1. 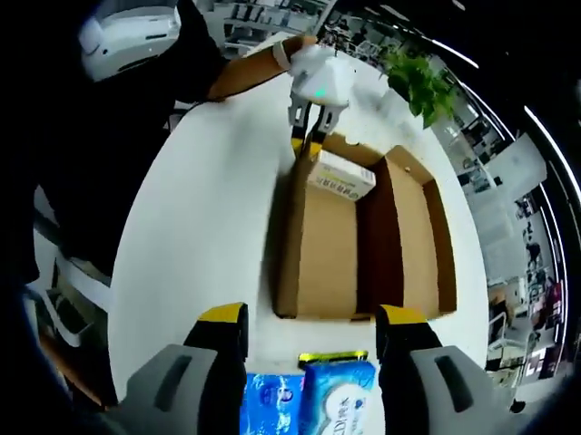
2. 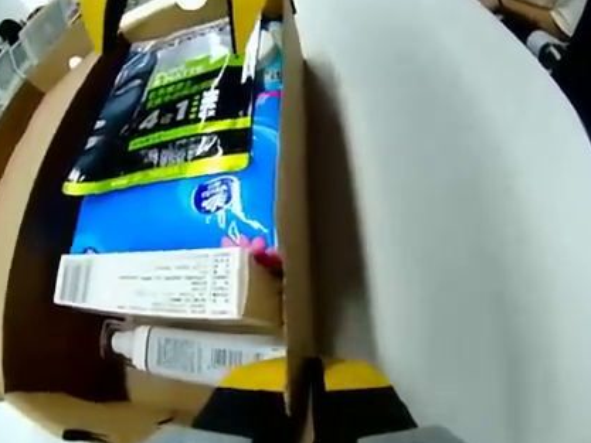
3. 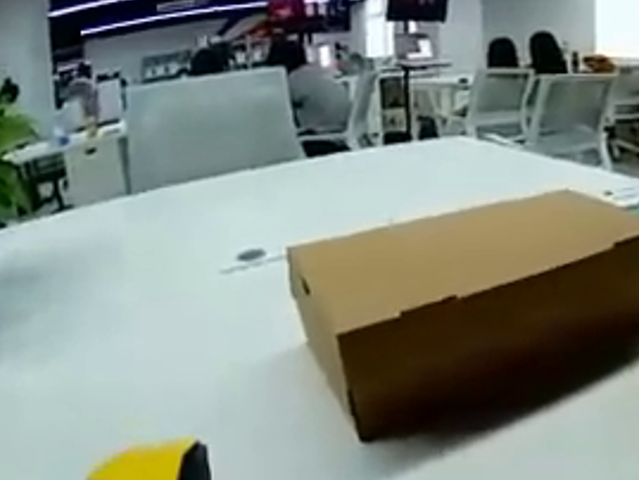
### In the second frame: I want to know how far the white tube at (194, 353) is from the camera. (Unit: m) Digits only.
0.135

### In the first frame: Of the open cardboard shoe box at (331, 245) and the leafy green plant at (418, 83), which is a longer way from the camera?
leafy green plant

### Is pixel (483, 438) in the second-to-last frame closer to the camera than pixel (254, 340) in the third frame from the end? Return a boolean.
true

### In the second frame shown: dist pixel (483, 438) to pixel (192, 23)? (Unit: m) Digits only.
0.357

